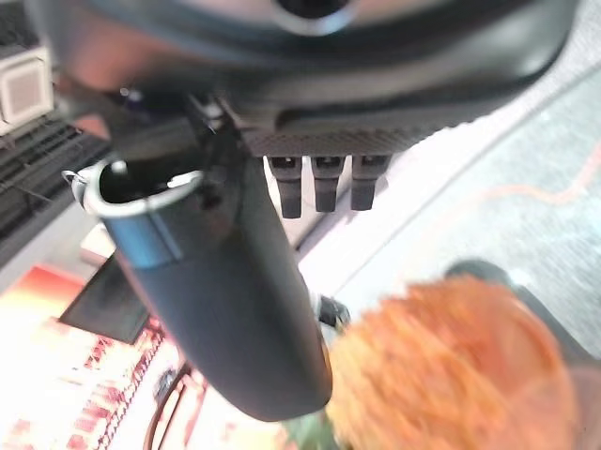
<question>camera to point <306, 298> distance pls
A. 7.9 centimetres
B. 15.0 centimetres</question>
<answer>A</answer>
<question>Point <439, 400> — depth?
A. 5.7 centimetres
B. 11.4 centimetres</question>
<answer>B</answer>
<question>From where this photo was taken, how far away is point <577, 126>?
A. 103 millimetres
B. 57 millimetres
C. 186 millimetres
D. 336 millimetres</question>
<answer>C</answer>
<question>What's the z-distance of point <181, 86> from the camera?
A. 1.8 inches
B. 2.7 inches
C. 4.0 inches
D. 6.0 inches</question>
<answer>A</answer>
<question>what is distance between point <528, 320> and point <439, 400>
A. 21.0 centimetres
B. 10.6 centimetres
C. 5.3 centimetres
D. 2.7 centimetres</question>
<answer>C</answer>
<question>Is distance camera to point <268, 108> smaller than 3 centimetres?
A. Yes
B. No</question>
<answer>B</answer>
